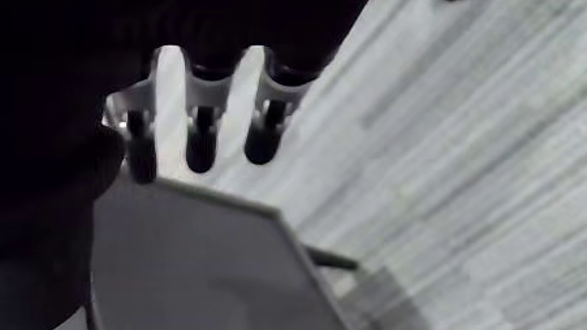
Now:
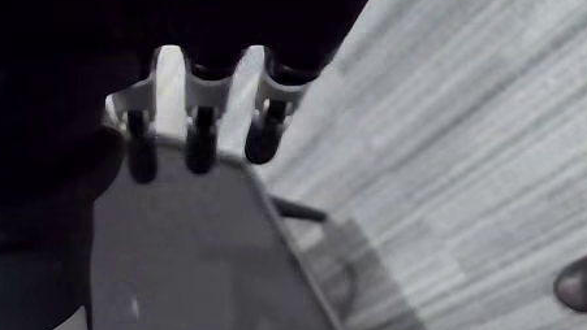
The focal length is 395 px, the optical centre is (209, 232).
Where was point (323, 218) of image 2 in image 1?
[355, 267]
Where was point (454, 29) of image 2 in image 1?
[478, 81]
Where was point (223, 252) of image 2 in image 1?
[261, 302]
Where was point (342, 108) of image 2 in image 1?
[369, 158]
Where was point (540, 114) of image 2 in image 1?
[575, 161]
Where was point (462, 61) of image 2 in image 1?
[488, 111]
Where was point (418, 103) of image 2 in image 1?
[446, 152]
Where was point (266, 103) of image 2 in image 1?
on the gripper
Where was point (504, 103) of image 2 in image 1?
[536, 150]
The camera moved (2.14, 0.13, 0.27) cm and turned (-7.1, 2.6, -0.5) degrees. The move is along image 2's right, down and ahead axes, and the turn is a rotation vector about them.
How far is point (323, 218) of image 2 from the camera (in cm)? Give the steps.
Same point in image 1: (355, 267)
Lens distortion: small
With the camera's turn undone = (355, 267) rotated by (7.1, -2.6, 0.5) degrees = (334, 219)
Parallax in x = 334 - 323 = 11 px
Pixels from centre = 334 - 209 = 125 px
Depth = (focal length · move right - pixels from centre · move ahead) / parallax = (395 · 2.14 - 125 · 0.27) / 11 = (845.3 - 33.75) / 11 = 811.55 / 11 = 73.8 cm
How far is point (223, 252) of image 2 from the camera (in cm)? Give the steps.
Same point in image 1: (261, 302)
Lens distortion: small
With the camera's turn undone = (261, 302) rotated by (7.1, -2.6, 0.5) degrees = (242, 252)
Parallax in x = 242 - 223 = 19 px
Pixels from centre = 242 - 209 = 33 px
Depth = (focal length · move right - pixels from centre · move ahead) / parallax = (395 · 2.14 - 33 · 0.27) / 19 = (845.3 - 8.91) / 19 = 836.39 / 19 = 44.0 cm
